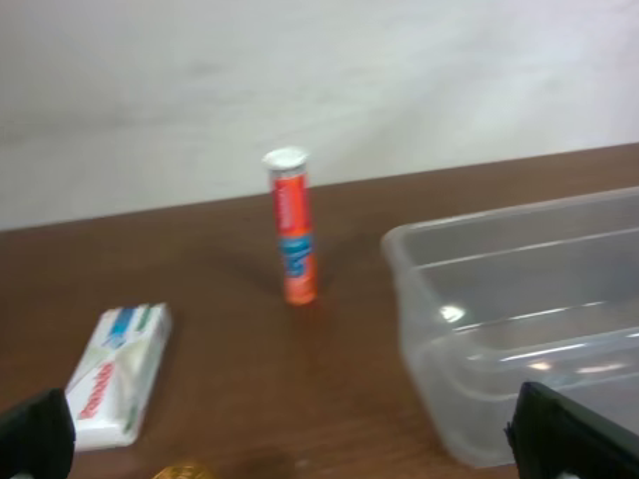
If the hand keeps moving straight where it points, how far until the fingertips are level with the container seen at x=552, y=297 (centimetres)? about 23.2 centimetres
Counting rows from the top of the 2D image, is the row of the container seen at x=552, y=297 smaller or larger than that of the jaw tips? smaller
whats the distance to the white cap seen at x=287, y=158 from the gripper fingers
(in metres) about 0.271 metres
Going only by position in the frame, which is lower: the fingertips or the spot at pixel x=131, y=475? the spot at pixel x=131, y=475
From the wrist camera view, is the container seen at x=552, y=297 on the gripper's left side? no
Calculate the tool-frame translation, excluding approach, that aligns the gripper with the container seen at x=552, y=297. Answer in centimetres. right: 20.1 centimetres and down: 11.8 centimetres
